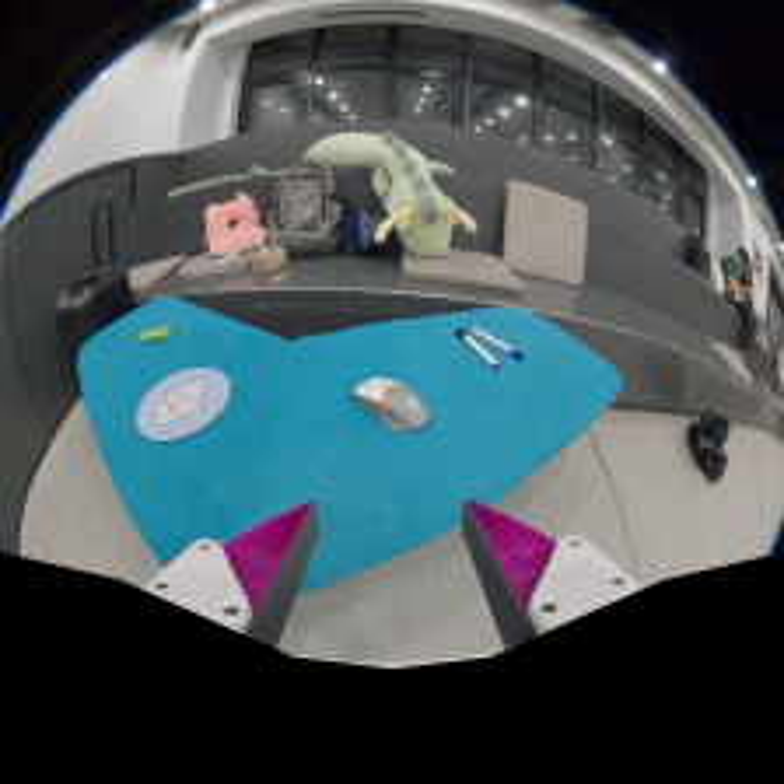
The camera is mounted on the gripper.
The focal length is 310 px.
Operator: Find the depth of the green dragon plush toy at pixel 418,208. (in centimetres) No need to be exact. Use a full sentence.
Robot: Relative to the camera, the green dragon plush toy at pixel 418,208 sits at a depth of 97 centimeters.
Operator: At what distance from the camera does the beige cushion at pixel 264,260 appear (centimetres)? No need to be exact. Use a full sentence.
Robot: The camera depth at the beige cushion at pixel 264,260 is 101 centimeters.
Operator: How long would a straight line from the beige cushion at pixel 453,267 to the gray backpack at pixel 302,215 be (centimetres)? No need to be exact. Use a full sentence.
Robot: The distance from the beige cushion at pixel 453,267 to the gray backpack at pixel 302,215 is 67 centimeters.
